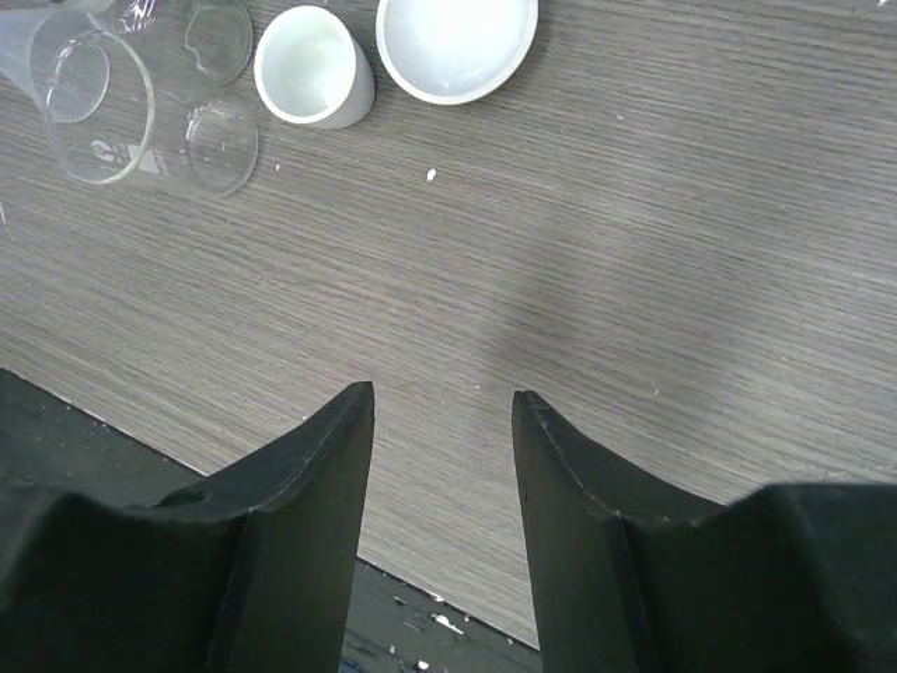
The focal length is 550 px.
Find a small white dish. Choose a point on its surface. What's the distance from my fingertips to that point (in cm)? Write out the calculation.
Where the fingertips would meet: at (440, 402), depth ≈ 14.9 cm
Small white dish: at (450, 52), depth ≈ 22.5 cm
Forward = object depth − fingertip depth = 22.5 − 14.9 = 7.6 cm
Right of the fingertips ≈ 0.3 cm
Down from the fingertips ≈ -13.5 cm
Total distance = √(forward² + right² + down²) = √(7.6² + 0.3² + (-13.5)²) = 15.5 cm
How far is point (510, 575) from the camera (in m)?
0.253
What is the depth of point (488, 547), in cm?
25.5
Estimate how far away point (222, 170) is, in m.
0.278
